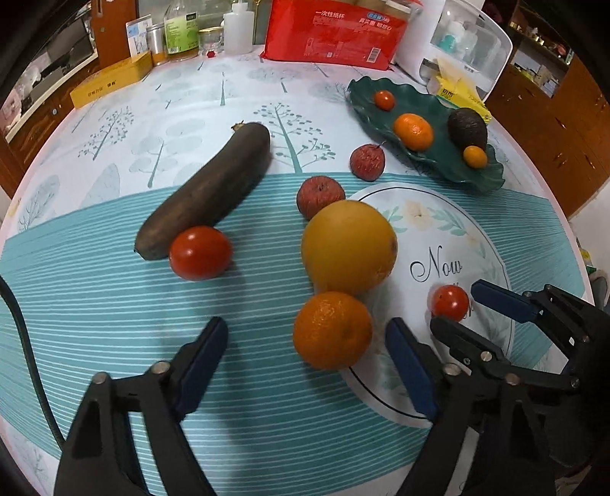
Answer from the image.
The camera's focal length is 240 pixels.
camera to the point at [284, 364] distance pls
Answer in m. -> about 0.12 meters
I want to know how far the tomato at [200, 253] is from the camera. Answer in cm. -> about 11 centimeters
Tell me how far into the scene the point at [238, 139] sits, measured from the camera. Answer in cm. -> about 15 centimeters
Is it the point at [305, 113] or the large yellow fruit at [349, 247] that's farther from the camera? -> the point at [305, 113]
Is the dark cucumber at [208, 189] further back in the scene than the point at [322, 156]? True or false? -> false
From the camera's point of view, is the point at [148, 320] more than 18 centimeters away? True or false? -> false
